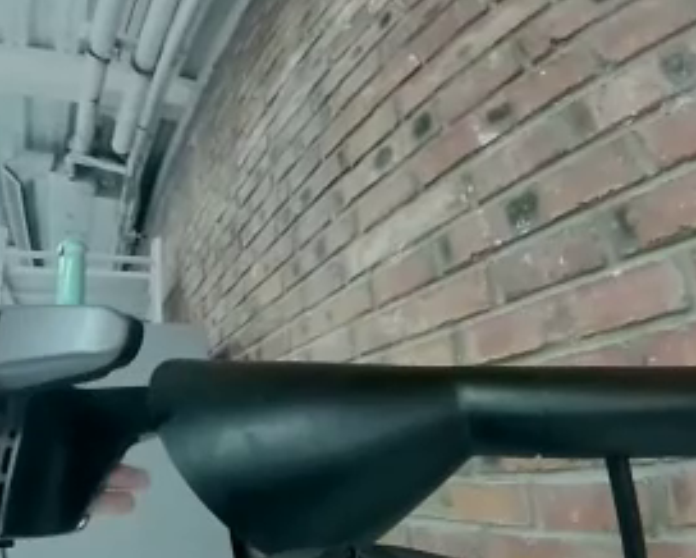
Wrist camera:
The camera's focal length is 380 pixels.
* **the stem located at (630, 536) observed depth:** 12.9 cm.
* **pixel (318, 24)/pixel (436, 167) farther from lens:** Pixel (318, 24).
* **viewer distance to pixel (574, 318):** 31.9 cm.
